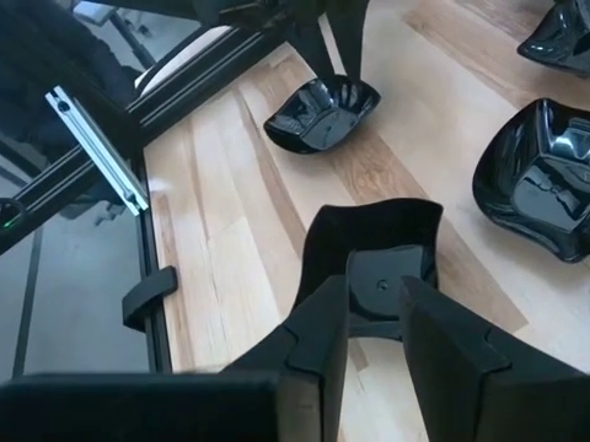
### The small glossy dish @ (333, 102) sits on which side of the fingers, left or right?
left

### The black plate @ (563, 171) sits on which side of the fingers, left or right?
right

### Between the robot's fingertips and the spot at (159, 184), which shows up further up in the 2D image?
the spot at (159, 184)

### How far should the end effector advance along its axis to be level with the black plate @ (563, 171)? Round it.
0.11 metres

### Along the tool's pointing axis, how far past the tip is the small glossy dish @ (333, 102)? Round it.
0.24 metres

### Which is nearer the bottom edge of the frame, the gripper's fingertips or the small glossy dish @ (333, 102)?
the gripper's fingertips

